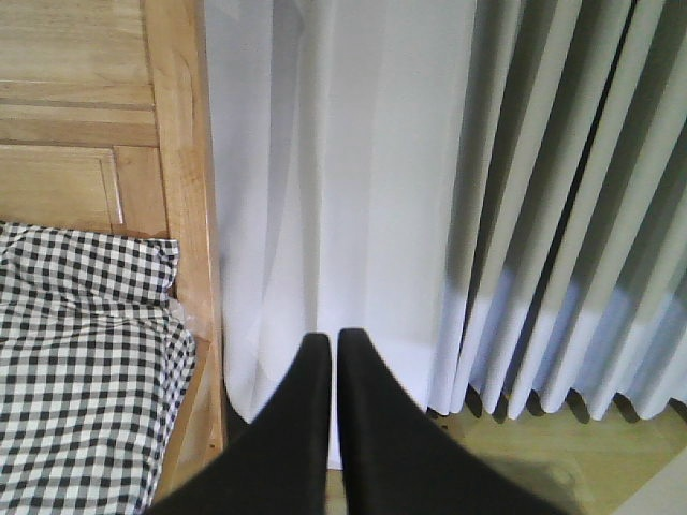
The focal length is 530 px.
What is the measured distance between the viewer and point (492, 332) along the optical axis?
123.0 cm

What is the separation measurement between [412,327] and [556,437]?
589mm

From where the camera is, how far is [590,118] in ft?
3.092

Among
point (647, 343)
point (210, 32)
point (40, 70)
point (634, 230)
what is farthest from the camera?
point (647, 343)

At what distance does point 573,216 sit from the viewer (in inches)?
40.54

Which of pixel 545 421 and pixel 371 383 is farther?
pixel 545 421

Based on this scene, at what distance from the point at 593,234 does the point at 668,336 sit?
1.134 ft

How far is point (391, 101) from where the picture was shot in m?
0.846

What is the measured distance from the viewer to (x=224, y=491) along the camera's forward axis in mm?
63

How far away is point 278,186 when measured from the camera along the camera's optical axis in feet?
3.006

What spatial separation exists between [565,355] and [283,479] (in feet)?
4.298

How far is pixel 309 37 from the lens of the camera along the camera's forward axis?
2.562 feet

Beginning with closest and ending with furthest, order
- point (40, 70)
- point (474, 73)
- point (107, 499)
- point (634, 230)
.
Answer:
1. point (107, 499)
2. point (40, 70)
3. point (474, 73)
4. point (634, 230)

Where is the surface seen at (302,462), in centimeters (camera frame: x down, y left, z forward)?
(2.9, 0.4, 6.9)

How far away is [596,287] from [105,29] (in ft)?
3.400

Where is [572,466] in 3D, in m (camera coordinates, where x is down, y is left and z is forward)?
(0.530, -0.554, 1.235)

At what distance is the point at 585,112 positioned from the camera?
93.9cm

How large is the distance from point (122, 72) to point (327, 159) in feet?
1.023

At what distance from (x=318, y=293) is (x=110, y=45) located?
1.606 feet

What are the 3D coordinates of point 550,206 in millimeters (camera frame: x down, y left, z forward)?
(-57, -422, 1032)

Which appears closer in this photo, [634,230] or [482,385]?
[634,230]

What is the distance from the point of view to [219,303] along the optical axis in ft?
3.045

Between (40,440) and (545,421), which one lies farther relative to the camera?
(545,421)
